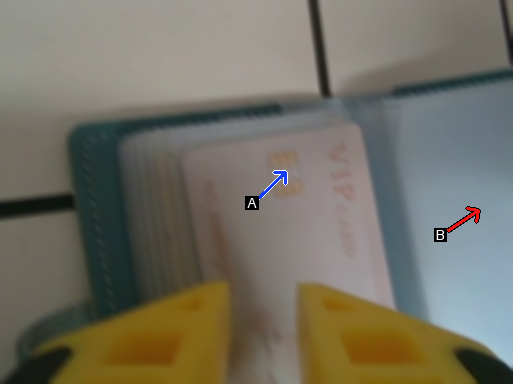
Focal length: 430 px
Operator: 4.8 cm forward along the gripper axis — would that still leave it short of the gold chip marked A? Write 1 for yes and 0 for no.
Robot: 0
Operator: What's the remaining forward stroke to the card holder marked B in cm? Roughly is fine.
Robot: 4 cm
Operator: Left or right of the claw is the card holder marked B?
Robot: right
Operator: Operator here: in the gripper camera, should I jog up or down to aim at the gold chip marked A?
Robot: up
